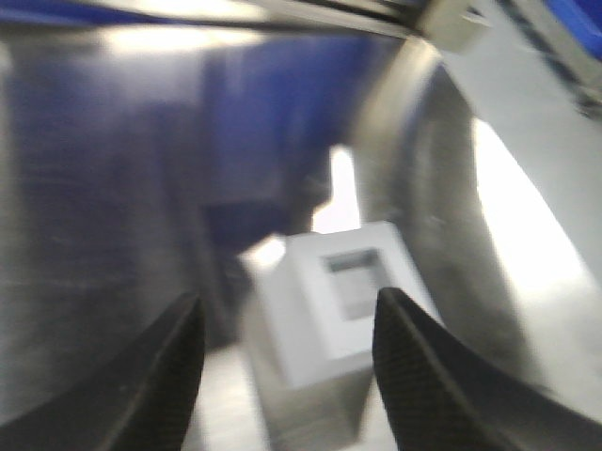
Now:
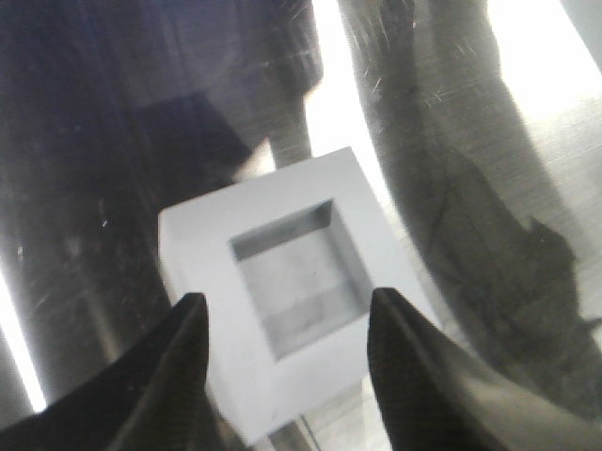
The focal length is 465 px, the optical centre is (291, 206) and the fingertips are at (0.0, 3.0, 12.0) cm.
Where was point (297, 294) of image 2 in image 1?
[354, 299]
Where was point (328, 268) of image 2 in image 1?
[372, 288]
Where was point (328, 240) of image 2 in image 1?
[373, 273]
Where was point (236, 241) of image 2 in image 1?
[329, 260]
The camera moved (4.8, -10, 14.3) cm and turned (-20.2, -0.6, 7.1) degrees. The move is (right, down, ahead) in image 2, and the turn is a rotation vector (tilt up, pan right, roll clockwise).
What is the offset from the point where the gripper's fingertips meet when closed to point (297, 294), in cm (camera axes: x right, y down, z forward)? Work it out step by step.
In image 1: (354, 299)
Lens distortion: small
With the camera's turn undone = (354, 299) rotated by (20.2, 0.6, -7.1) degrees = (359, 125)
Parallax in y = 125 − 294 = -169 px
Pixels from centre = 125 − 206 = -81 px
Depth = (focal length × move down − pixels from centre × move ahead) ÷ parallax = (465 × (-10) − (-81) × 14.3) ÷ (-169) = (-4650 − (-1158.3)) ÷ (-169) = -3491.7 ÷ (-169) = 20.7 cm
Right of the camera = (x − centre x) × depth ÷ focal length = (297 − 291) × 20.7 ÷ 465 = 0.3 cm
Down from the camera = (y − centre y) × depth ÷ focal length = (294 − 206) × 20.7 ÷ 465 = 3.9 cm
From the fingertips = (right, down, depth) − fingertips = (0.3, 3.9, 20.7) − (0.0, 3.0, 12.0) = (0.3, 0.9, 8.7) cm
Between the fingers? no
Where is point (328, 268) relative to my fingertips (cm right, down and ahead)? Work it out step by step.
In image 1: (372, 288)
Lens distortion: small
With the camera's turn undone = (372, 288) rotated by (20.2, 0.6, -7.1) degrees = (377, 112)
Parallax in y = 112 − 268 = -156 px
Pixels from centre = 112 − 206 = -94 px
Depth = (focal length × move down − pixels from centre × move ahead) ÷ parallax = (465 × (-10) − (-94) × 14.3) ÷ (-156) = (-4650 − (-1344.2)) ÷ (-156) = -3305.8 ÷ (-156) = 21.2 cm
Right of the camera = (x − centre x) × depth ÷ focal length = (328 − 291) × 21.2 ÷ 465 = 1.7 cm
Down from the camera = (y − centre y) × depth ÷ focal length = (268 − 206) × 21.2 ÷ 465 = 2.8 cm
From the fingertips = (right, down, depth) − fingertips = (1.7, 2.8, 21.2) − (0.0, 3.0, 12.0) = (1.7, -0.2, 9.2) cm
Between the fingers? no
